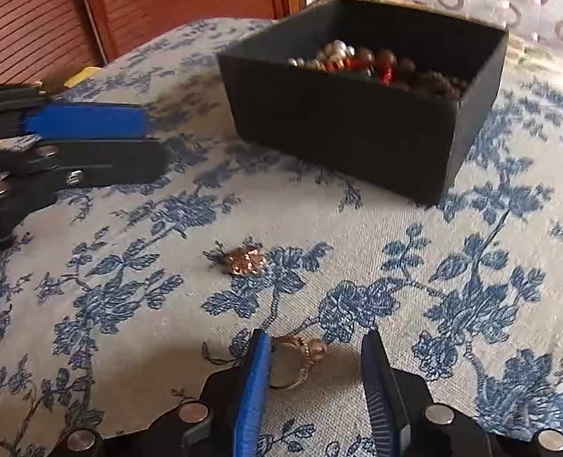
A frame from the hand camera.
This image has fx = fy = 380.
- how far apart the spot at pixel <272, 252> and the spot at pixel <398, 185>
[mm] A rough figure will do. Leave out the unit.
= 66
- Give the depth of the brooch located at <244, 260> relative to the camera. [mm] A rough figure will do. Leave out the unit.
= 158
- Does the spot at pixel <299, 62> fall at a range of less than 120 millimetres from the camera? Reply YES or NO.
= NO
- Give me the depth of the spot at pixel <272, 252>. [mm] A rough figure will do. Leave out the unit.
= 162
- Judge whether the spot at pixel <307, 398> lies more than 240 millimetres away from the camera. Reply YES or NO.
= NO
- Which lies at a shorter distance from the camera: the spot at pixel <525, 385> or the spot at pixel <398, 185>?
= spot at pixel <525, 385>
